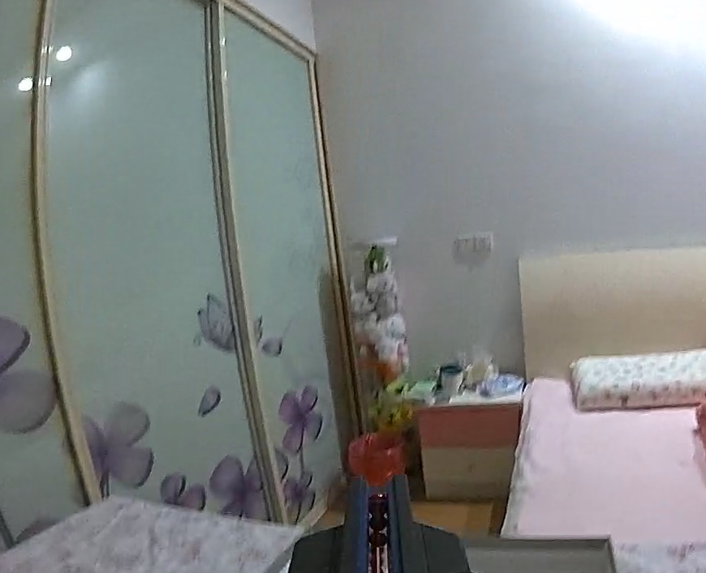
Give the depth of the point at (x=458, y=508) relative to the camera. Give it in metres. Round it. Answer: 1.91 metres from the camera.
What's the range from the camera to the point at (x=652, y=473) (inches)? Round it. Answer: 43 inches, roughly.
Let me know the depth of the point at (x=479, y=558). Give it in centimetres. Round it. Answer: 42 centimetres or so.
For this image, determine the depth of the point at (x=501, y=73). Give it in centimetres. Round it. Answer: Maybe 217 centimetres.
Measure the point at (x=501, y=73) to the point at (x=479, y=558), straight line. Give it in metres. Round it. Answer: Roughly 2.26 metres.
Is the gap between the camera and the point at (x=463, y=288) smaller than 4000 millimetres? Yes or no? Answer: yes
